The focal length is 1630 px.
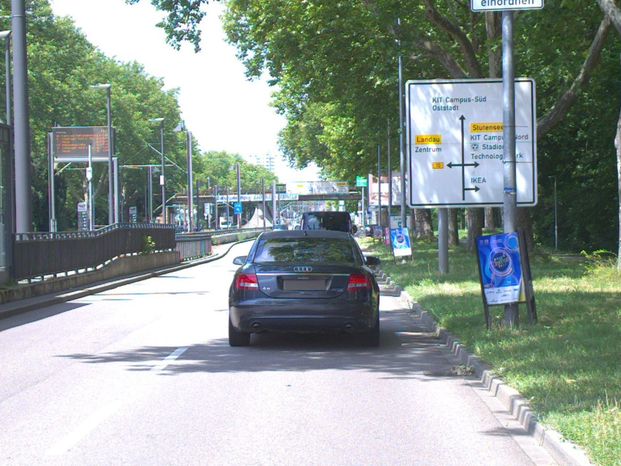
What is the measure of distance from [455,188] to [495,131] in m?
1.74

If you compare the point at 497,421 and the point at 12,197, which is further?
the point at 12,197

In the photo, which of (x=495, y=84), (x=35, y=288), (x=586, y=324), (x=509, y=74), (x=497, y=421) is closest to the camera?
(x=497, y=421)

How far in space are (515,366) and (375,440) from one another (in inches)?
170

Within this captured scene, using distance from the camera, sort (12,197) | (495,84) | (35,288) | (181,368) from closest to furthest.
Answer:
(181,368), (12,197), (35,288), (495,84)

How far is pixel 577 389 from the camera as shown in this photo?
13883 millimetres

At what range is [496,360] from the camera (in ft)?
54.0

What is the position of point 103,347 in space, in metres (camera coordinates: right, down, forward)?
(-2.66, 1.45, 20.95)

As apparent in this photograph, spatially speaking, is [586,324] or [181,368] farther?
[586,324]

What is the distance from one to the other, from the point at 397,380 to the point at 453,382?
576mm

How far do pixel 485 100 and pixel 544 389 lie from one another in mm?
27573

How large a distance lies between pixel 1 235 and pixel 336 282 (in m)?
10.3

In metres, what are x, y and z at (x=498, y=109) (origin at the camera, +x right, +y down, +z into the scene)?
(4.76, -3.09, 41.23)

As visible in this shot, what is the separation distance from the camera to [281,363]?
18714 mm

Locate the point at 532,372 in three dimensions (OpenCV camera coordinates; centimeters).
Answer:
(213, 132, 1560)

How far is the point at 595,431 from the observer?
11410mm

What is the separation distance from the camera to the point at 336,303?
60.9 ft

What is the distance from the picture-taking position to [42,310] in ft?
90.8

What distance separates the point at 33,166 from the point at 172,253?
20.5m

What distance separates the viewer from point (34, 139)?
33.0 m

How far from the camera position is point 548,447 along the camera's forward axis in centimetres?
1152

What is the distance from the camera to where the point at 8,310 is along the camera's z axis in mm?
26803
